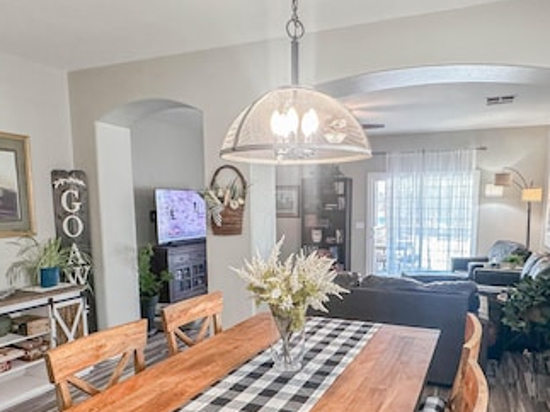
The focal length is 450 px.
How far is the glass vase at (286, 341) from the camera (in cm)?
174.3
